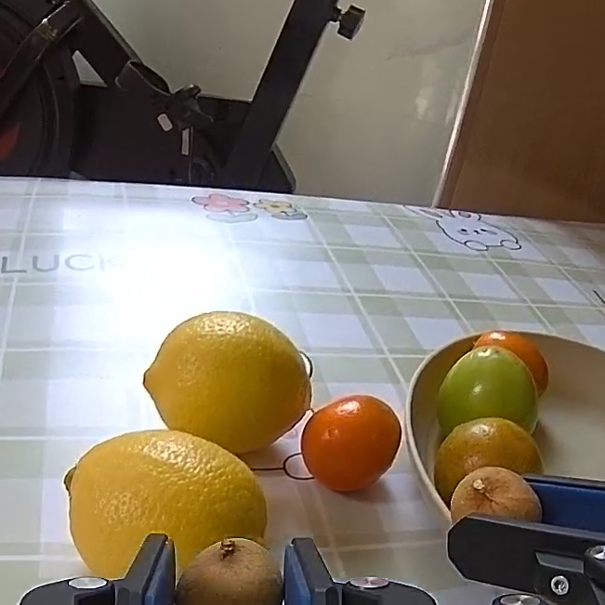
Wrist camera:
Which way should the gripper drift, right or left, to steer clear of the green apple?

left

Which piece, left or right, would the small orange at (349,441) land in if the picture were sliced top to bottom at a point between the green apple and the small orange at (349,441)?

left

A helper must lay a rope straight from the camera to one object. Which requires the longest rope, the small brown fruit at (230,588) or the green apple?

the green apple

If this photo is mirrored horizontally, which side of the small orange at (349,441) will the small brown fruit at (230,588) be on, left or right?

right

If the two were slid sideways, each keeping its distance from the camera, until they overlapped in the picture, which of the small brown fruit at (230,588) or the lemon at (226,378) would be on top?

the small brown fruit

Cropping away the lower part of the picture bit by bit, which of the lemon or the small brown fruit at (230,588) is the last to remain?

the lemon

